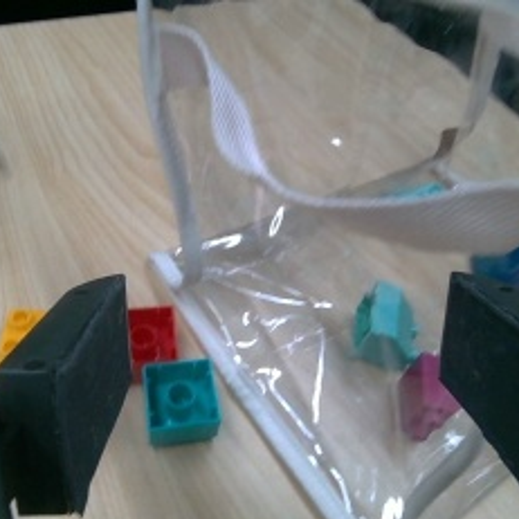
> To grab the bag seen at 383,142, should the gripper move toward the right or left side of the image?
right
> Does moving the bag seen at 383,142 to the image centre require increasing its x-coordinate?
no
